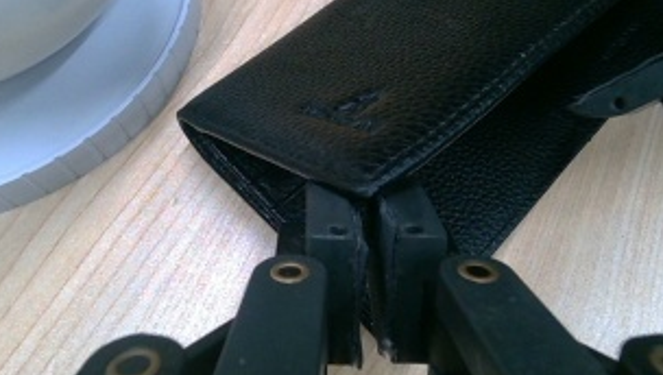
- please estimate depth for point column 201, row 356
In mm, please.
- 63 mm.
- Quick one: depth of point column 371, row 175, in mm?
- 86 mm.
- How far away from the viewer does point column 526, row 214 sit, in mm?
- 154 mm.
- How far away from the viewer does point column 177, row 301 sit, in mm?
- 140 mm.
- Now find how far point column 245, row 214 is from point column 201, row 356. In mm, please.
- 90 mm.
